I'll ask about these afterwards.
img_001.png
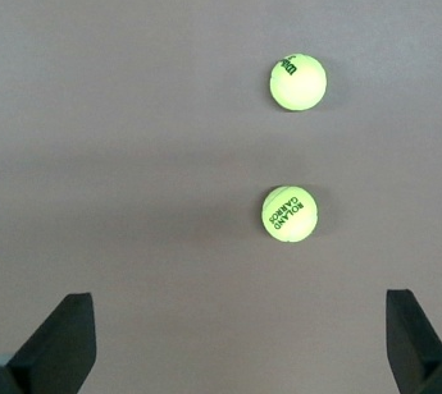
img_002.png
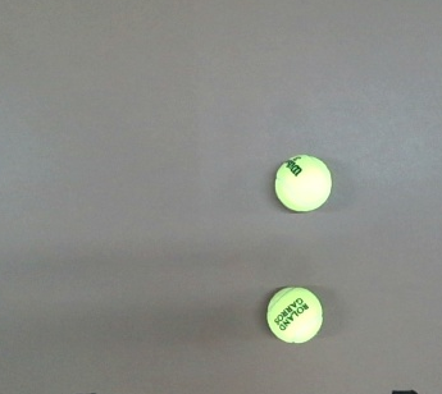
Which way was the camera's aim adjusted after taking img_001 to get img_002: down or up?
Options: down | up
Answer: up
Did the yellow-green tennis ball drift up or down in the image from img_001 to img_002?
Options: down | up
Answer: down
